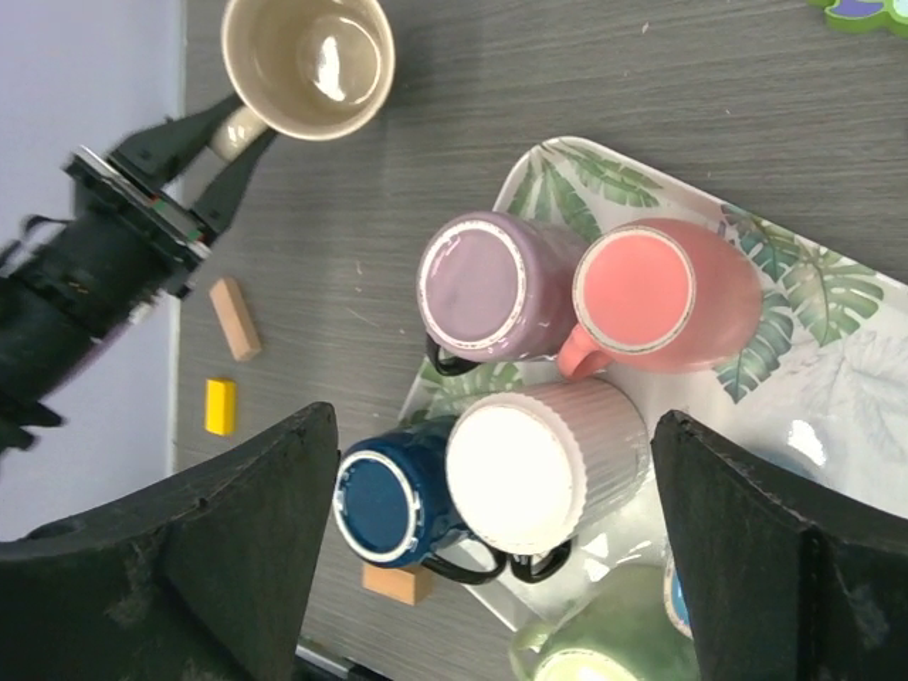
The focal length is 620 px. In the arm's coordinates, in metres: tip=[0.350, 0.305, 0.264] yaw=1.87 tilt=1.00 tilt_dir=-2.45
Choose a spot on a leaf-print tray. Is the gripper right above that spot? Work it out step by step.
Leaf-print tray: at (878, 393)
Where the gripper would land: (711, 382)
Offset right in the image ≈ 0.085 m
Offset up in the image ≈ -0.004 m
Image right, in the arm's axes = (cos(yaw), sin(yaw)) = (cos(1.87), sin(1.87)) = (-0.295, 0.956)
Image up, in the arm's axes = (-sin(yaw), cos(yaw)) = (-0.956, -0.295)
Move = offset right × image right + offset up × image up = 0.085 × (-0.295, 0.956) + (-0.004) × (-0.956, -0.295) = (-0.021, 0.082) m
New position = tip + move = (0.350, 0.305) + (-0.021, 0.082) = (0.329, 0.387) m
Distance to move = √((-0.021)² + 0.082²) = 0.085 m
Lined up (within 0.02 m)? 0.085 ≥ 0.02, so no
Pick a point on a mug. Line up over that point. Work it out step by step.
Mug: at (666, 287)
Where the gripper would land: (711, 382)
Offset right in the image ≈ 0.003 m
Offset up in the image ≈ 0.045 m
Image right, in the arm's axes = (cos(yaw), sin(yaw)) = (cos(1.87), sin(1.87)) = (-0.295, 0.956)
Image up, in the arm's axes = (-sin(yaw), cos(yaw)) = (-0.956, -0.295)
Move = offset right × image right + offset up × image up = 0.003 × (-0.295, 0.956) + 0.045 × (-0.956, -0.295) = (-0.044, -0.010) m
New position = tip + move = (0.350, 0.305) + (-0.044, -0.010) = (0.306, 0.295) m
Distance to move = √((-0.044)² + (-0.010)²) = 0.045 m
Lined up to begin with (within 0.02 m)? 0.045 ≥ 0.02, so no
